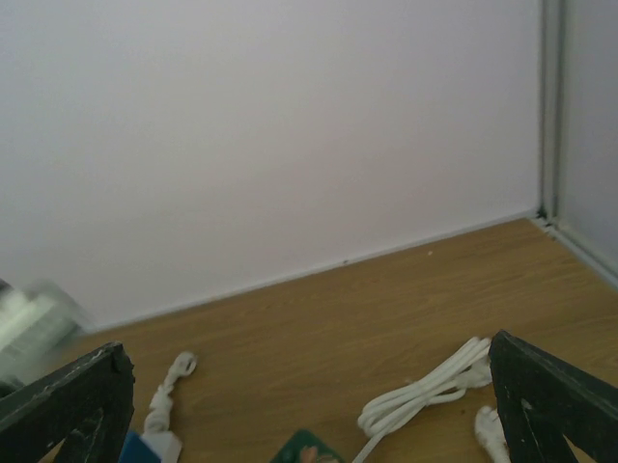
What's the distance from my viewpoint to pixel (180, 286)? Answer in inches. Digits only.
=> 28.2
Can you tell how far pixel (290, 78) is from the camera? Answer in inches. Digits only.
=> 21.3
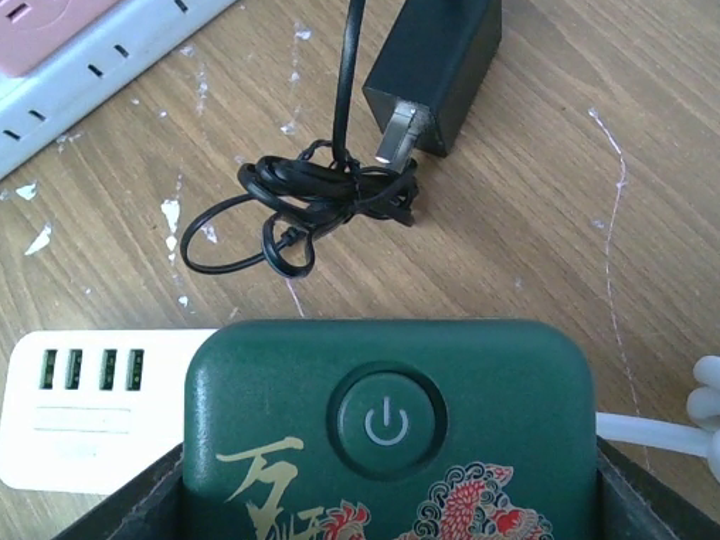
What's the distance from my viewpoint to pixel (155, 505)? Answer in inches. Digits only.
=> 2.7
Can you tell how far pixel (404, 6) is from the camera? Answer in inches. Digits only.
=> 6.7
